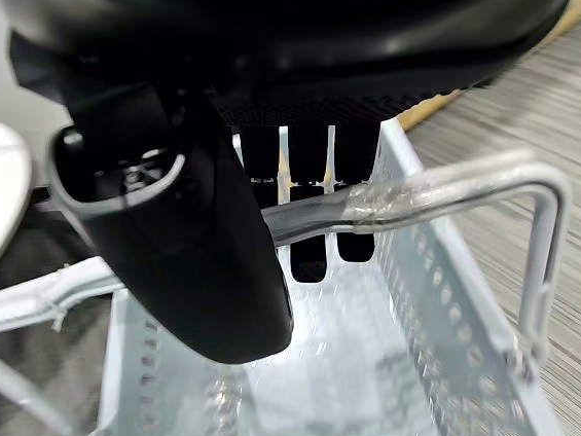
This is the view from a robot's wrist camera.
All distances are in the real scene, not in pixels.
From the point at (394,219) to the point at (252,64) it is 6 cm.
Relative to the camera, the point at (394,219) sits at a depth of 9 cm.
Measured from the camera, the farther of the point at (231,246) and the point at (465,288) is the point at (465,288).
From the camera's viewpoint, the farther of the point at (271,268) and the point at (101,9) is the point at (271,268).
